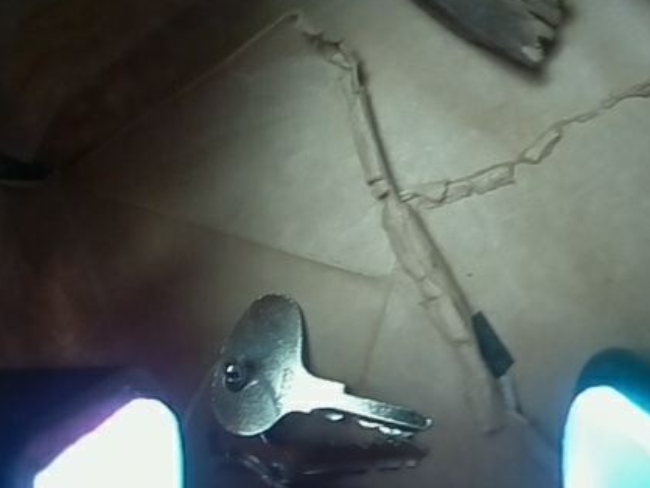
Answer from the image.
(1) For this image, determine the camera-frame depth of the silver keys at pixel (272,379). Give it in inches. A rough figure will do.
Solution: 5 in
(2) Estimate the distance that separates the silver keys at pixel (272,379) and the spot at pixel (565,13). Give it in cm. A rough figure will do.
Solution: 12 cm
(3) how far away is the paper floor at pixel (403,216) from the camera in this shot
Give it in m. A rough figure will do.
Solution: 0.12 m
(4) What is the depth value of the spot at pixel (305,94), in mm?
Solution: 135 mm
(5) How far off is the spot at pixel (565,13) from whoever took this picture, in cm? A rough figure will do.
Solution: 12 cm
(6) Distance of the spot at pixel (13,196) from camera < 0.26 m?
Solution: yes
